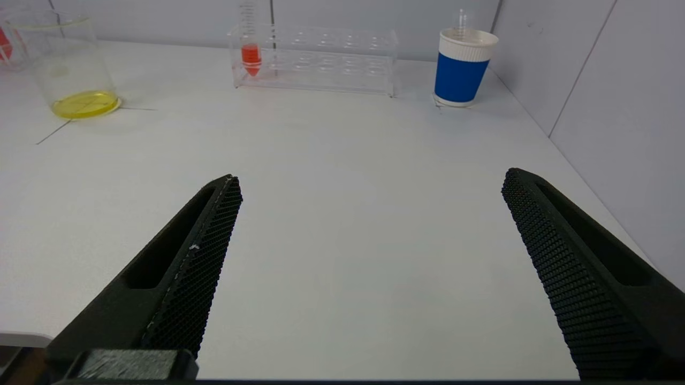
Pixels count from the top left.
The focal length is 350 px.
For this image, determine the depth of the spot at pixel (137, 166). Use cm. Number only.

35.2

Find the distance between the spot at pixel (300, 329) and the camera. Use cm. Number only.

22.6

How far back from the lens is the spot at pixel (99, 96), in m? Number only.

0.422

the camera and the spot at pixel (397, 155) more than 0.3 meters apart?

yes

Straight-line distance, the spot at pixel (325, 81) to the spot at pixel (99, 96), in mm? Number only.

295

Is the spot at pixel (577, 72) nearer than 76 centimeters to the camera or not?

yes

